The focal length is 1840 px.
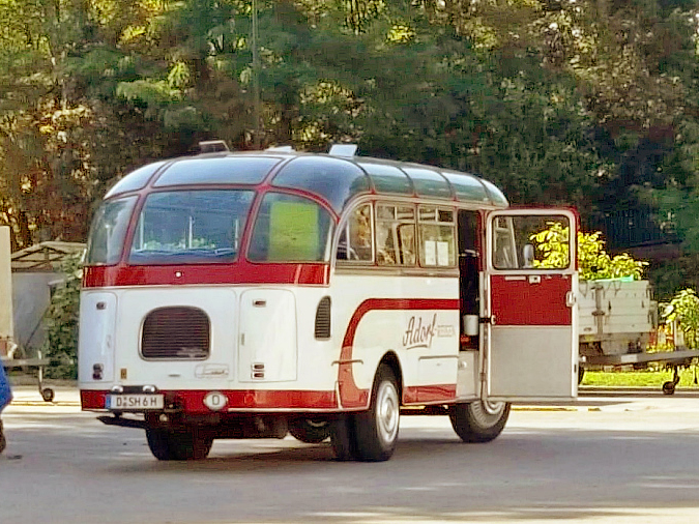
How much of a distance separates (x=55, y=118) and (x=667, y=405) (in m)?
26.2

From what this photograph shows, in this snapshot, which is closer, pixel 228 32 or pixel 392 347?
pixel 392 347

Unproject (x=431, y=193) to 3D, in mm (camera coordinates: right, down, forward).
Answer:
(840, -707, 18860)

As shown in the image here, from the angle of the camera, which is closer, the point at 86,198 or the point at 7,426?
the point at 7,426

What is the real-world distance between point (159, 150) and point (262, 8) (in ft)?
16.5

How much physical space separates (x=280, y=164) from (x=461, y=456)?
3663 millimetres

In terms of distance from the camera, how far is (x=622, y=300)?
2919 cm

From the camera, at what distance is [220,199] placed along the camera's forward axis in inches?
664

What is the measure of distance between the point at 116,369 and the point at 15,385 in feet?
63.2

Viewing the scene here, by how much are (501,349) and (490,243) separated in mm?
1153

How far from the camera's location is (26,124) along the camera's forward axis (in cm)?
5062

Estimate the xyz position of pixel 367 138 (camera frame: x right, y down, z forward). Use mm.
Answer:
(448, -3149, 46750)

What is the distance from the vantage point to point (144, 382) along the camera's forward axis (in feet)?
54.5

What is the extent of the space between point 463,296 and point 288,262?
396cm

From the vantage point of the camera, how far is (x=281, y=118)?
46717 millimetres

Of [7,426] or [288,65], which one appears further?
[288,65]

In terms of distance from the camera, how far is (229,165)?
17249 mm

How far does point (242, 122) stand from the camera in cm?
4559

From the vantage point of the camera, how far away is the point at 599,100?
177 ft

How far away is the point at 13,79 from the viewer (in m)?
49.5

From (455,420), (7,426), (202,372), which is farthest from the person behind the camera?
(7,426)

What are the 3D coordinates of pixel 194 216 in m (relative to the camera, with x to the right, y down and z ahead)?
(-1.43, -0.41, 16.89)

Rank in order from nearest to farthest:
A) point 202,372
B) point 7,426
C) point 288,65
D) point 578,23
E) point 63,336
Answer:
point 202,372 < point 7,426 < point 63,336 < point 288,65 < point 578,23
